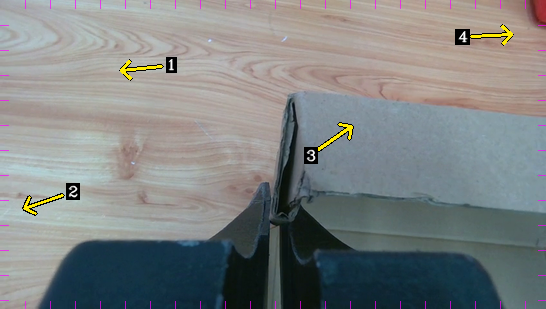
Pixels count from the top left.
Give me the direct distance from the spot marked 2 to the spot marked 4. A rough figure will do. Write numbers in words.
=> Forty-four centimetres
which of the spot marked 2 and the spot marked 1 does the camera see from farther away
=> The spot marked 1
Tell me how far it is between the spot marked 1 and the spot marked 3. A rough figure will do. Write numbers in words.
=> Twenty centimetres
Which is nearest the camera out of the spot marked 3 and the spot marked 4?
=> The spot marked 3
